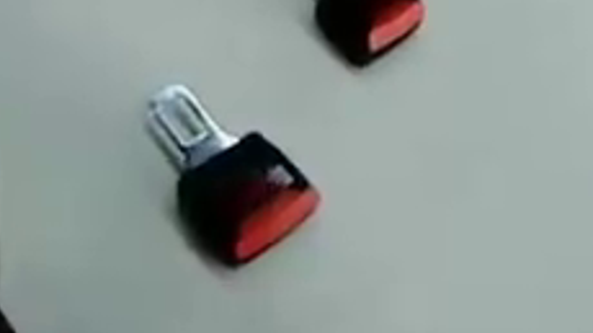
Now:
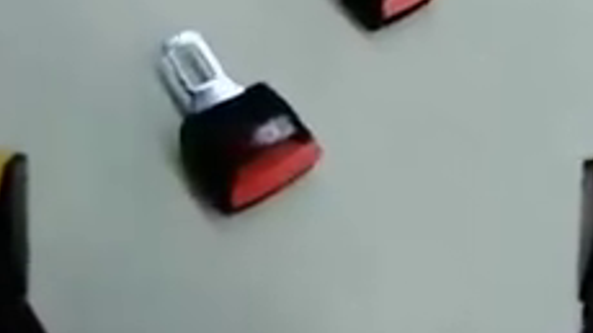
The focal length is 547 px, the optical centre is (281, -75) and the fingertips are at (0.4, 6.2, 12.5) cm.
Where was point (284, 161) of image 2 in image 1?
[284, 211]
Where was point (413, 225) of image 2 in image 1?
[420, 259]
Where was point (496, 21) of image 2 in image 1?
[483, 43]
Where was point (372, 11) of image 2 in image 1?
[358, 47]
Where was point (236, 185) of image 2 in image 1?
[239, 238]
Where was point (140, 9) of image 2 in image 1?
[124, 63]
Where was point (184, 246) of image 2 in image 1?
[191, 300]
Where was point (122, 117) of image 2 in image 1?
[117, 176]
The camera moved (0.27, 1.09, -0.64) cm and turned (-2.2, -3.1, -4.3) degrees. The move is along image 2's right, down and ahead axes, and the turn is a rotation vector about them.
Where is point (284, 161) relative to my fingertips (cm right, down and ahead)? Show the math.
In image 1: (284, 211)
Lens distortion: too large to triangulate
Depth ≈ 21.9 cm
Right of the camera ≈ 0.1 cm
Down from the camera ≈ 10.1 cm
Offset = (right, down, depth) - fingertips = (0.1, 10.1, 21.9) - (0.4, 6.2, 12.5) = (-0.3, 3.9, 9.4) cm
Is that point where the fingertips would close? no
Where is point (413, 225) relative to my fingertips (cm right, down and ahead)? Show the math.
In image 1: (420, 259)
Lens distortion: too large to triangulate
Depth ≈ 22.8 cm
Right of the camera ≈ 6.3 cm
Down from the camera ≈ 14.4 cm
Offset = (right, down, depth) - fingertips = (6.3, 14.4, 22.8) - (0.4, 6.2, 12.5) = (5.9, 8.2, 10.3) cm
Is that point where the fingertips would close? no
